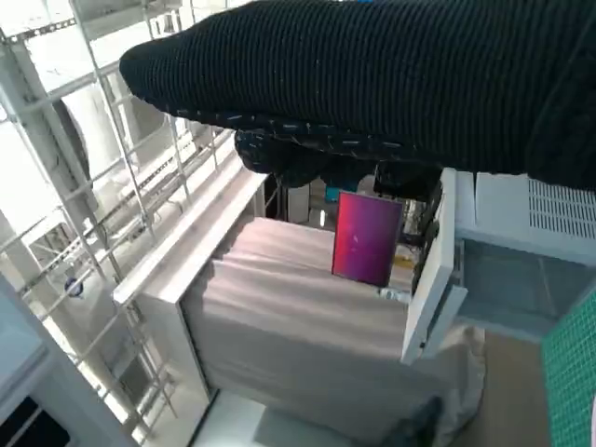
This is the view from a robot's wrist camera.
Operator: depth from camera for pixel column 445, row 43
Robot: 0.061 m
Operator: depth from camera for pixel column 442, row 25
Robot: 0.061 m
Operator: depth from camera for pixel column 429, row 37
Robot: 0.062 m
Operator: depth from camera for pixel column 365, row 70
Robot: 0.067 m
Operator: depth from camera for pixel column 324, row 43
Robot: 0.068 m
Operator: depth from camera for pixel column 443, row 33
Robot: 0.061 m
